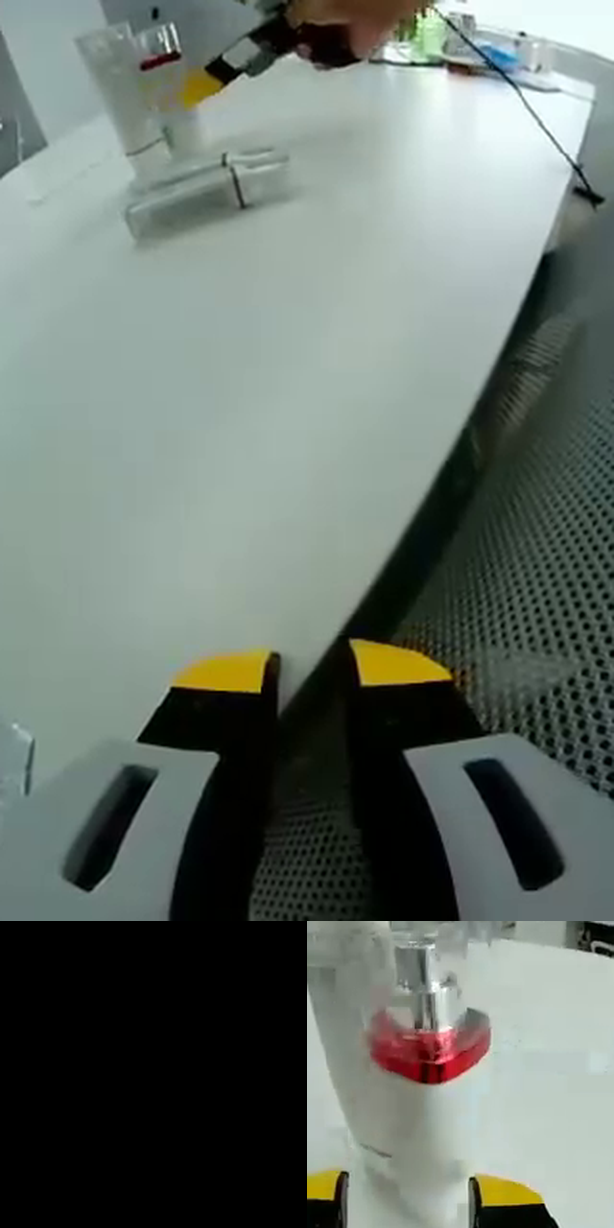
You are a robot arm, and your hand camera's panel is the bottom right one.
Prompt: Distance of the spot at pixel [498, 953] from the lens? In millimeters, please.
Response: approximately 685 millimeters

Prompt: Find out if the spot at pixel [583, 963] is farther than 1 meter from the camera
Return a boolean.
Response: false

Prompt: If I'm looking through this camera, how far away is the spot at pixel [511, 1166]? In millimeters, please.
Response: approximately 203 millimeters

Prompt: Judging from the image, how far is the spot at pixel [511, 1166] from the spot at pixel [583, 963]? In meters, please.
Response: approximately 0.614 meters

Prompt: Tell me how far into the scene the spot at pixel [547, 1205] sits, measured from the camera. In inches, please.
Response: approximately 6.9 inches

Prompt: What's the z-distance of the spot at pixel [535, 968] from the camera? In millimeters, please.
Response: approximately 588 millimeters

